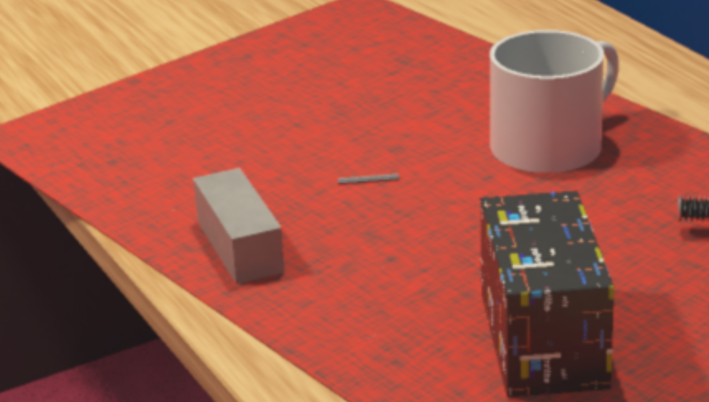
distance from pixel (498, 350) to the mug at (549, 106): 26.2 centimetres.
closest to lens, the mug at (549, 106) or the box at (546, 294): The box.
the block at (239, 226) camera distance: 116.7 centimetres.
